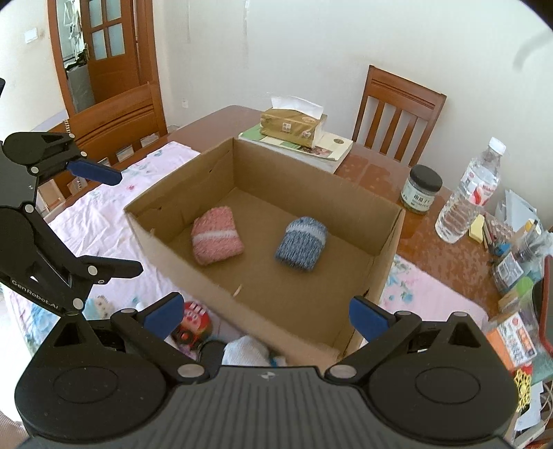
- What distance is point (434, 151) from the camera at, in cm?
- Close to 101.0 cm.
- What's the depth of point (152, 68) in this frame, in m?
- About 1.557 m from the camera.
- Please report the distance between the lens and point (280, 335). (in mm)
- I'd estimate 205 mm.
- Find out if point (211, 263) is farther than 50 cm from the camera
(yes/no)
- no
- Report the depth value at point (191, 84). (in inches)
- Roughly 64.5 in.
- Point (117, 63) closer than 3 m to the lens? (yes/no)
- yes
